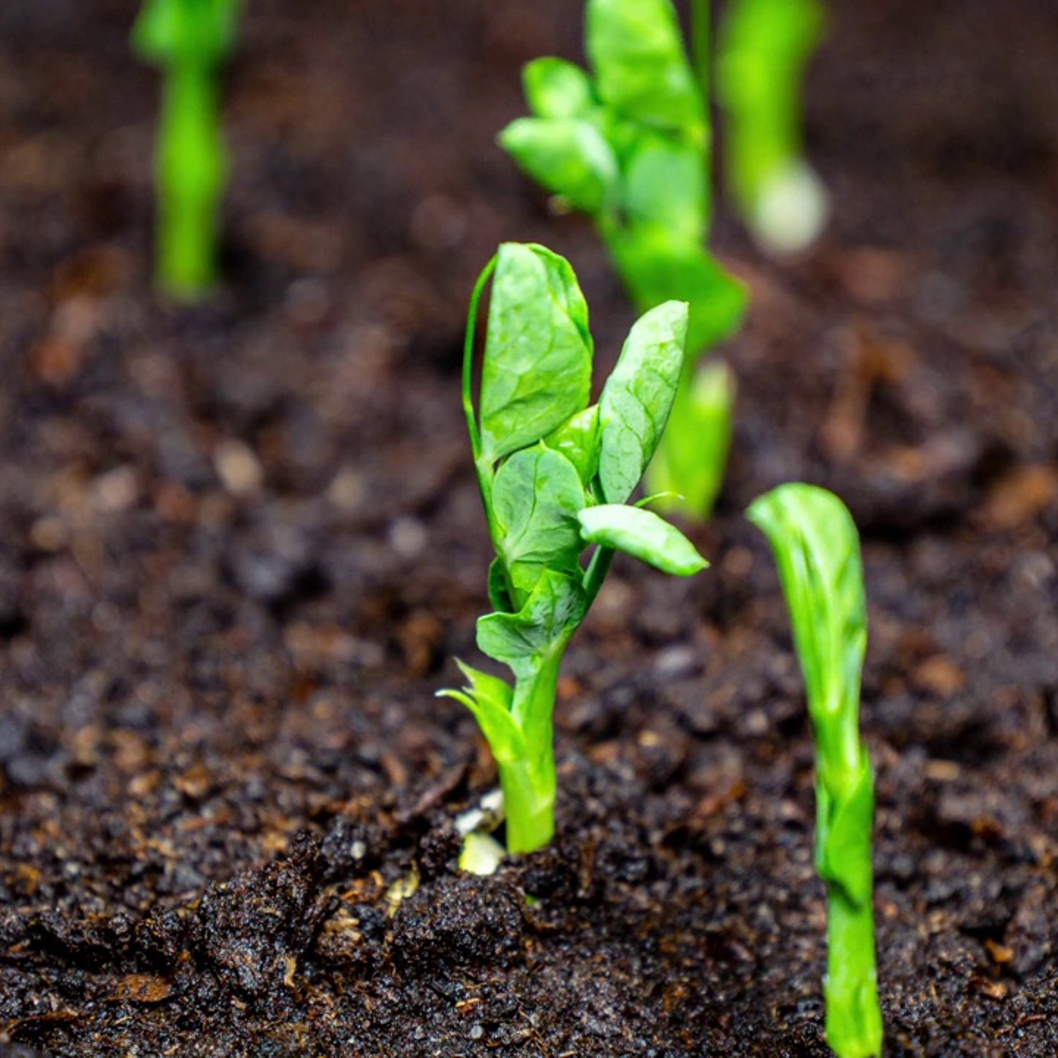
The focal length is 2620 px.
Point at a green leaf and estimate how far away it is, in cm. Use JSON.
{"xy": [820, 597], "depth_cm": 20.0}
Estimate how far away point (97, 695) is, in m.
0.257
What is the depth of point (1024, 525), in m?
0.284
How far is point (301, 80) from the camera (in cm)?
36.3
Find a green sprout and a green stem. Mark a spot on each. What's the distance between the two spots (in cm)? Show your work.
Green sprout: at (554, 497), depth ≈ 20.5 cm
Green stem: at (190, 181), depth ≈ 30.8 cm
Difference in the image plane ≈ 5.8 cm
Depth difference = 30.8 - 20.5 = 10.3 cm
Straight-line distance = √(difference in the image plane² + depth difference²) = √(5.8² + 10.3²) = 11.8 cm
